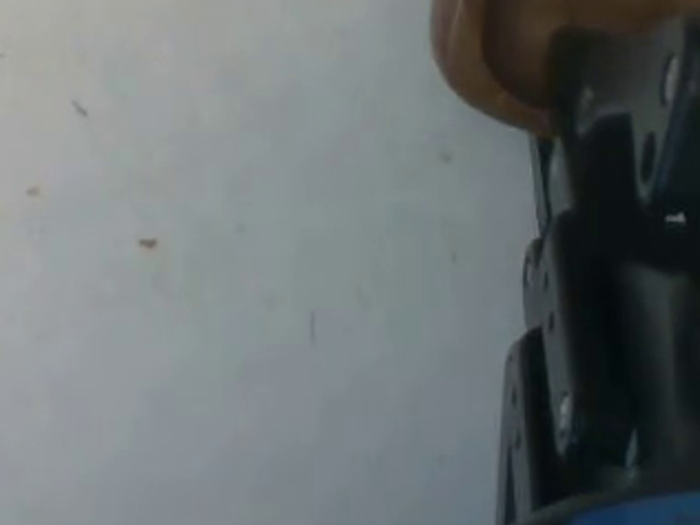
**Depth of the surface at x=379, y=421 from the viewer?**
Depth: 381 mm.

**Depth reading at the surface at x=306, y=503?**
Estimated at 409 mm.

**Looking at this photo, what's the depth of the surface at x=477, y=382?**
Maybe 363 mm.

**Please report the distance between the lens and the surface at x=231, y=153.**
332 mm.

